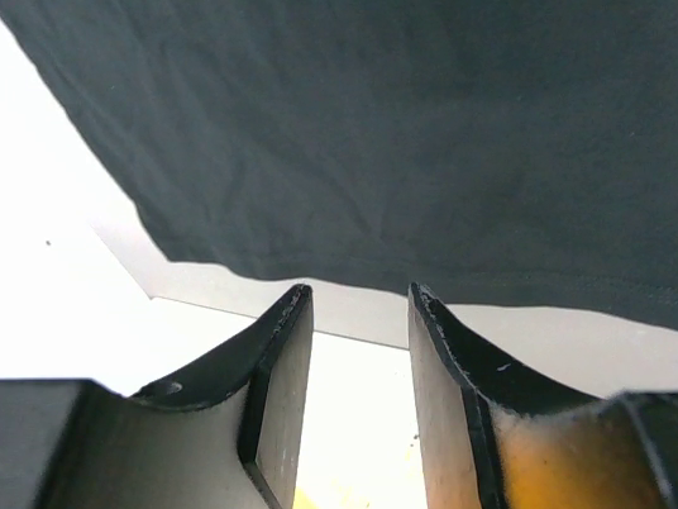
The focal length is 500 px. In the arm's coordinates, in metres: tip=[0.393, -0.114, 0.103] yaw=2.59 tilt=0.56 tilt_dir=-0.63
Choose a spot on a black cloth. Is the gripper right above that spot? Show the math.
Black cloth: pixel (499, 118)
Going straight down, the gripper lands at: (466, 154)
Error right in the image: about 0.010 m
Error up in the image: about 0.019 m
Image right, in the arm's axes = (cos(yaw), sin(yaw)) = (cos(2.59), sin(2.59)) = (-0.852, 0.524)
Image up, in the arm's axes = (-sin(yaw), cos(yaw)) = (-0.524, -0.852)
Move = error right * image right + error up * image up = 0.010 * (-0.852, 0.524) + 0.019 * (-0.524, -0.852) = (-0.018, -0.011) m
New position = tip + move = (0.393, -0.114) + (-0.018, -0.011) = (0.375, -0.125) m
Length of the move = sqrt((-0.018)^2 + (-0.011)^2) = 0.021 m
Lined up (within 0.02 m)? 0.021 >= 0.02, so no
